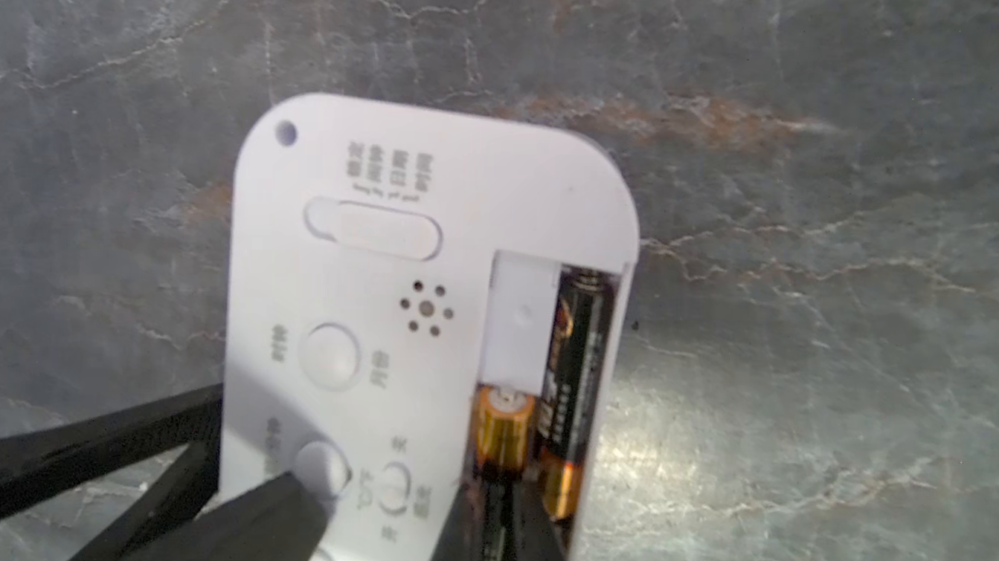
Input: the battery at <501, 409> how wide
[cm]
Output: My estimate is 1.0 cm.
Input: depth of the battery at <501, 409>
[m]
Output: Maybe 0.090 m.
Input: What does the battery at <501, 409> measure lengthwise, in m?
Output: Maybe 0.015 m.
